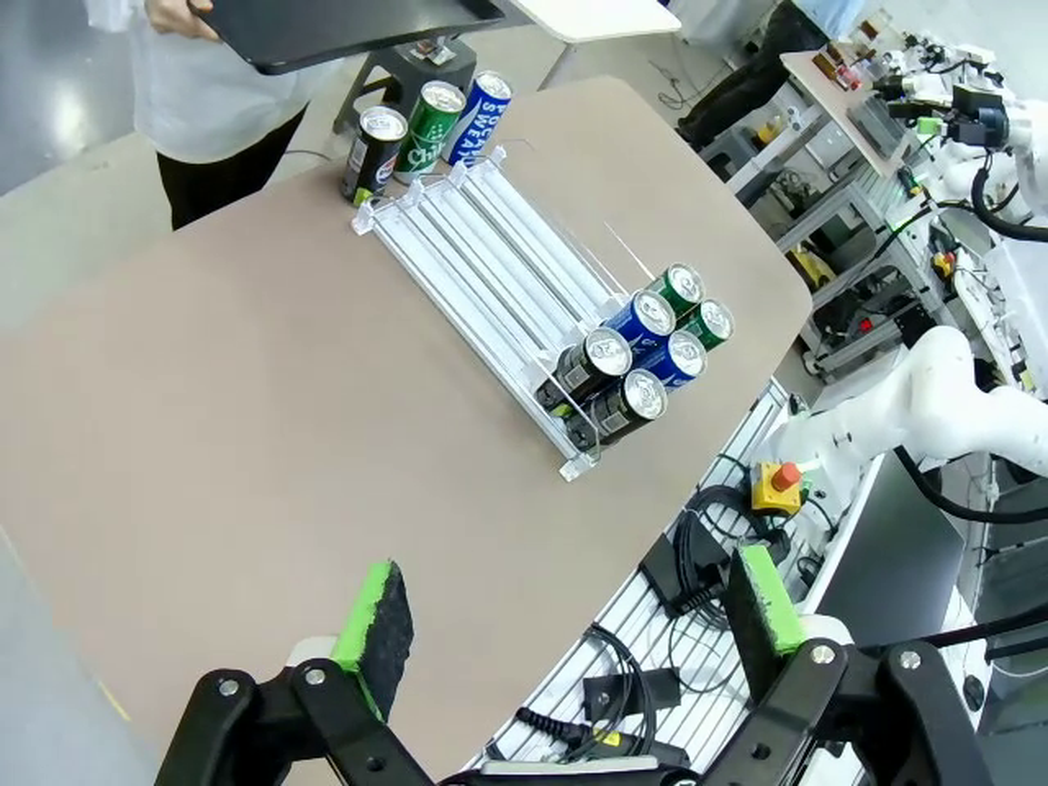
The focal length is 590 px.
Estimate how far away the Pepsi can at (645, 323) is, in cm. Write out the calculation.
True size: about 5.7 cm
Endpoints: (626, 304), (664, 343)
Apparent size = sqrt((664 - 626)^2 + (343 - 304)^2) = 54 px
Depth = focal length * true size / apparent size = 590 * 5.7 / 54 = 62.3 cm
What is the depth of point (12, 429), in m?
0.396
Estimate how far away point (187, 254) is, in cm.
53.5
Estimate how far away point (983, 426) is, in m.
0.691
